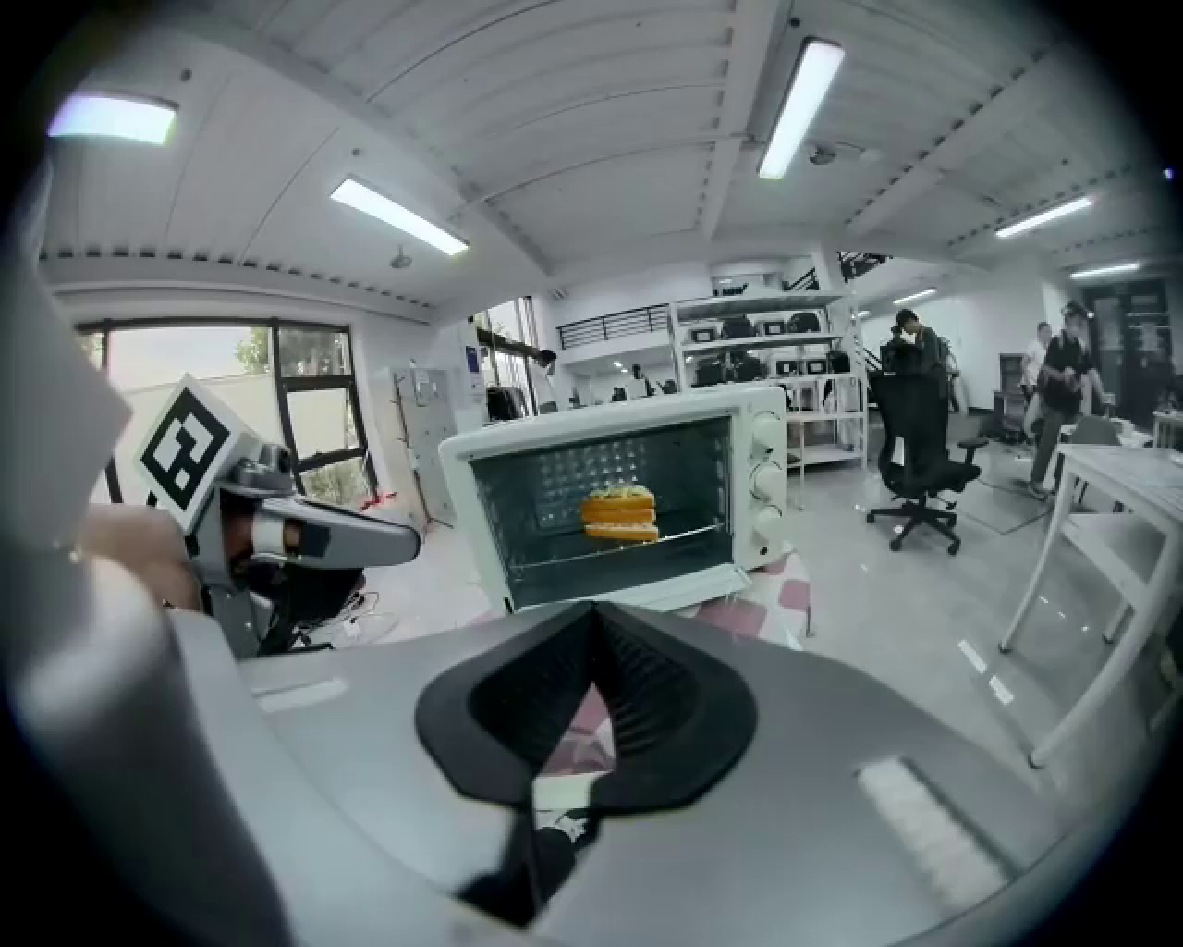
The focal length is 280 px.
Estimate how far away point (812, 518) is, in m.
1.84
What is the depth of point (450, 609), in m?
1.54
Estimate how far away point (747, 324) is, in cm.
237.8
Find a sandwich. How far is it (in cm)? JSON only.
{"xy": [618, 513], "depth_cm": 37.1}
